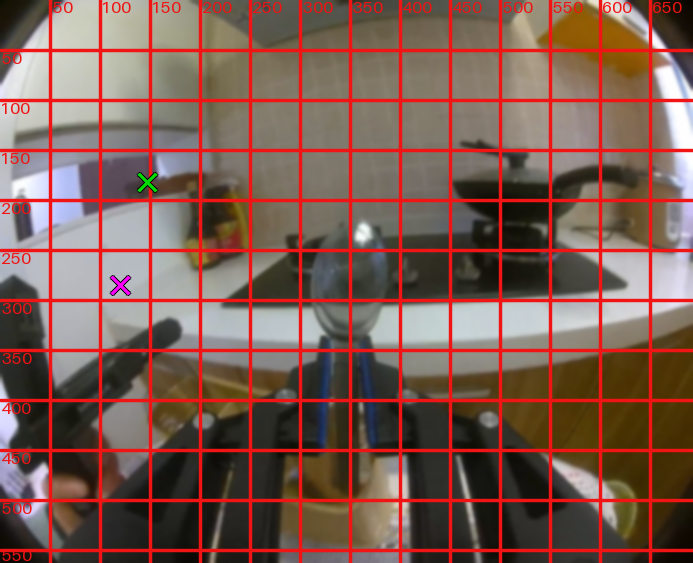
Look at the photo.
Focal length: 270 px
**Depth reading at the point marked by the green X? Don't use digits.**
Nine hundred forty-six millimetres

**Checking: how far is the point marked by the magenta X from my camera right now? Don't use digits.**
Four hundred ninety-nine millimetres

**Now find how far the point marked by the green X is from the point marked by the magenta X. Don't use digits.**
Seven hundred fifty-eight millimetres

